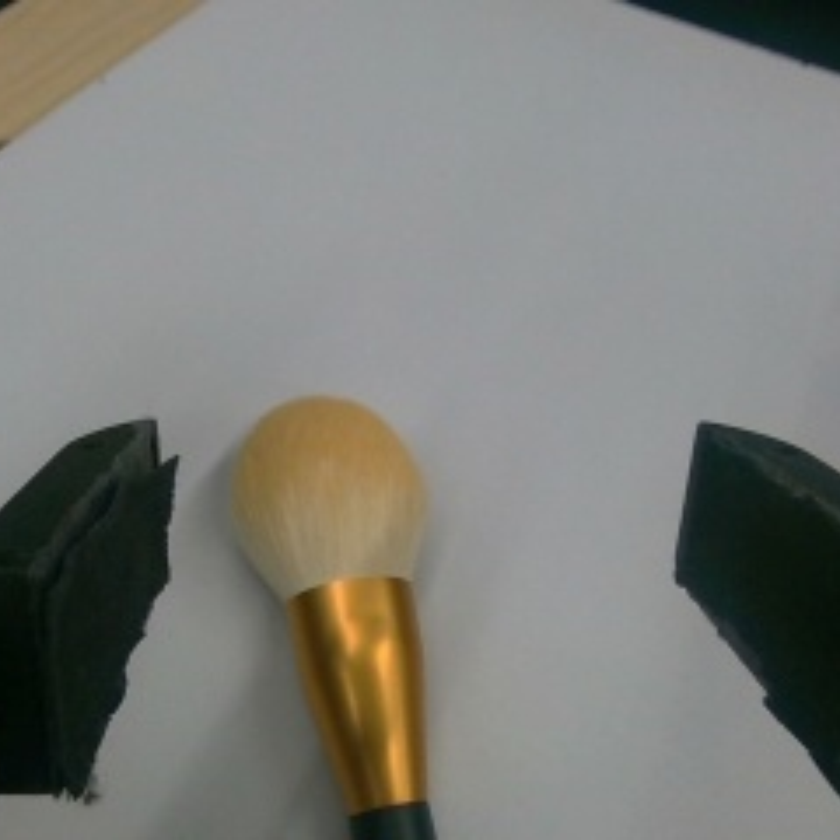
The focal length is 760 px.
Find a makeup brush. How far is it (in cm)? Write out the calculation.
Position in the image: (327, 481)
Endpoints: (326, 396), (334, 771)
Size in the image = √((334 - 326)² + (771 - 396)²) = 375 px
True size ≈ 8.4 cm
Distance from the camera = focal length × true size / size in the image = 760 × 8.4 / 375 = 17.0 cm
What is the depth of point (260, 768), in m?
0.169
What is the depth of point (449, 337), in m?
0.244
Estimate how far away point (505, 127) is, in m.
0.309
